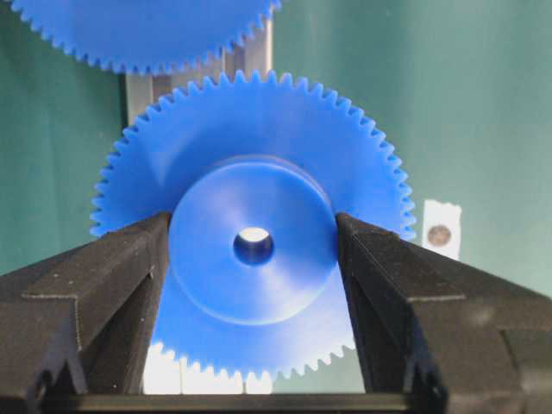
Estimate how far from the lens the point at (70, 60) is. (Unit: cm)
23.9 centimeters
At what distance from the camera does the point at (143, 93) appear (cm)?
22.3 centimeters
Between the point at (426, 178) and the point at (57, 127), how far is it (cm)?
16.2 centimeters
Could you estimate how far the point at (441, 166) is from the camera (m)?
0.234 meters
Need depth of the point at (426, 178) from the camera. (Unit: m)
0.234 meters
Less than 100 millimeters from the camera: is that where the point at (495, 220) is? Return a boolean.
False
